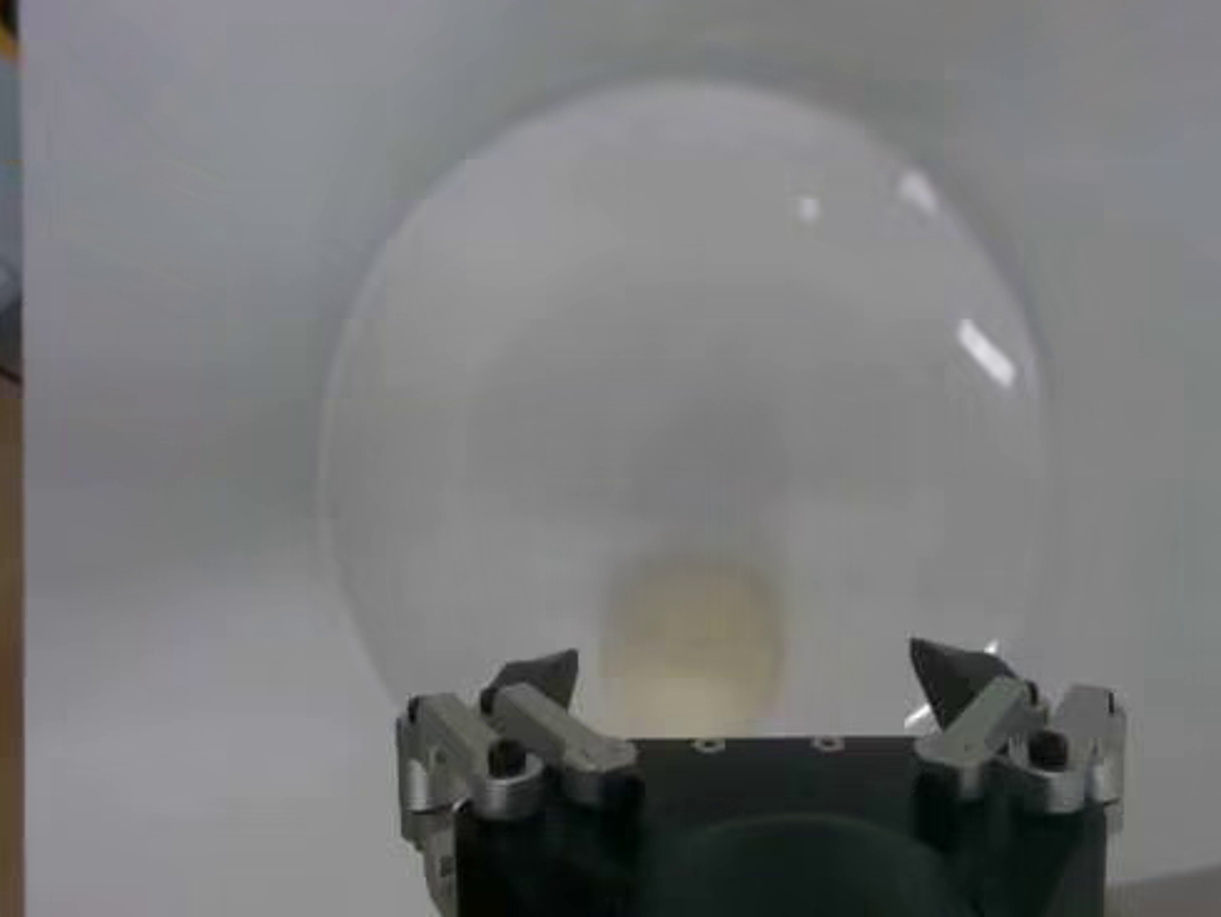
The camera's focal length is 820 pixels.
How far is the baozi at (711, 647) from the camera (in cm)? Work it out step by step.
True span ≈ 8.0 cm
Edges: (601, 647), (783, 647)
Span in the image = 783 - 601 = 182 px
Depth = focal length · true span / span in the image = 820 · 8.0 / 182 = 36.0 cm
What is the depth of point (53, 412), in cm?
29.0
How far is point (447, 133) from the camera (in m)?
0.32
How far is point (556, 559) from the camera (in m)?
0.34
